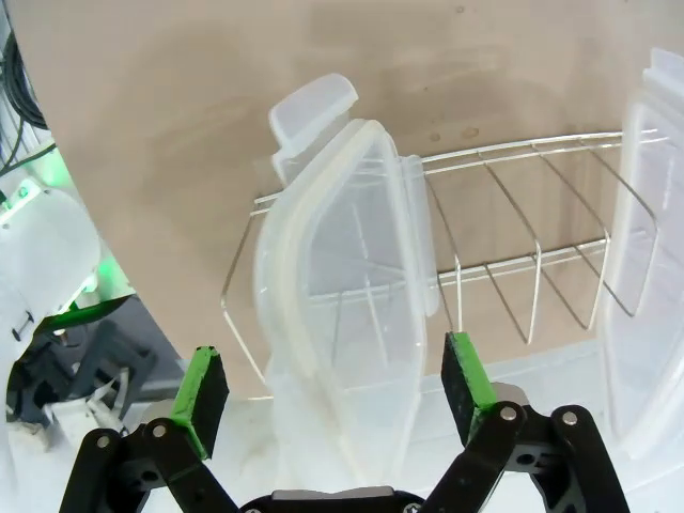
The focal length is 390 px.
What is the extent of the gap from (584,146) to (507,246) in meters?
0.09

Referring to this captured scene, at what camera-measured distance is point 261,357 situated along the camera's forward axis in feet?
1.12

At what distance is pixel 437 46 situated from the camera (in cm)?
19.5

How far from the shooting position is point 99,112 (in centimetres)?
21.5

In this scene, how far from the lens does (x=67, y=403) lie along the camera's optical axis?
1315mm

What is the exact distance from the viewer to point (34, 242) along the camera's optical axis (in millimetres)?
339

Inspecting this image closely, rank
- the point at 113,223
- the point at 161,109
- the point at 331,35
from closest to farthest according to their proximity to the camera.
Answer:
the point at 331,35 → the point at 161,109 → the point at 113,223

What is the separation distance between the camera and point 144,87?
20.8 centimetres

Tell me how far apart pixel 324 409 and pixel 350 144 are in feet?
0.32

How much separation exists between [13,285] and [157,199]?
0.730ft

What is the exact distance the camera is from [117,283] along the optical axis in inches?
18.91

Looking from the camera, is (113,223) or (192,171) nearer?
(192,171)

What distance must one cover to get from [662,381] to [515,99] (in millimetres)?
178

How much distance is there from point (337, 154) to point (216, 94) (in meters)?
0.12

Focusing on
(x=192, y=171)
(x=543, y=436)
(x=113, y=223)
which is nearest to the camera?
(x=543, y=436)

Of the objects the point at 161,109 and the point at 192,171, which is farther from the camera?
the point at 192,171

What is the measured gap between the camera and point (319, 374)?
11.5cm

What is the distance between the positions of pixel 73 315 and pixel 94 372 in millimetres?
1416

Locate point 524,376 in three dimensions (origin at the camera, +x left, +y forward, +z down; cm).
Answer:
(-70.5, 135.5, 43.8)

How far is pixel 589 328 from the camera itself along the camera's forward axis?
0.30m

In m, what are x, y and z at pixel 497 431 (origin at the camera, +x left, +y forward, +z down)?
(-0.038, 0.085, 0.041)

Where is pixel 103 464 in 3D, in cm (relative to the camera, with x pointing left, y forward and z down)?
(6.0, 7.5, 5.0)

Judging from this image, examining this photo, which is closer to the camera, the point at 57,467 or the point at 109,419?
the point at 109,419
